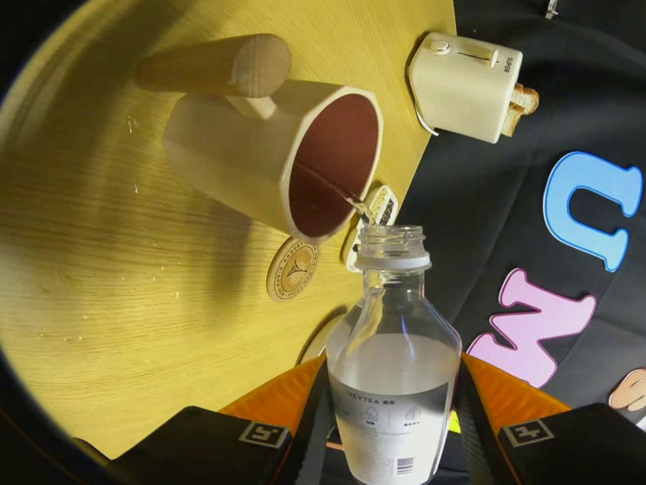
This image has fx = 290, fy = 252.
[INFO] less depth (the cream cup seen at <267, 154> vs the cream toaster seen at <467, 87>): the cream cup
[INFO] the wooden handle seen at <218, 65> camera range: 2.2 inches
[INFO] range the cream toaster seen at <467, 87> to the wooden handle seen at <218, 65>: 16.1 inches
[INFO] measured distance the spot at pixel <383, 97> to the cream cup seen at <267, 154>: 13.2 inches
[INFO] the spot at pixel <641, 279> depth value: 16.9 inches
[INFO] estimated depth of the spot at pixel <384, 368>: 4.0 inches
[INFO] depth order the spot at pixel <232, 273> vs the spot at pixel <634, 164> - farther: the spot at pixel <634, 164>
[INFO] depth at the spot at pixel <383, 97>: 13.6 inches
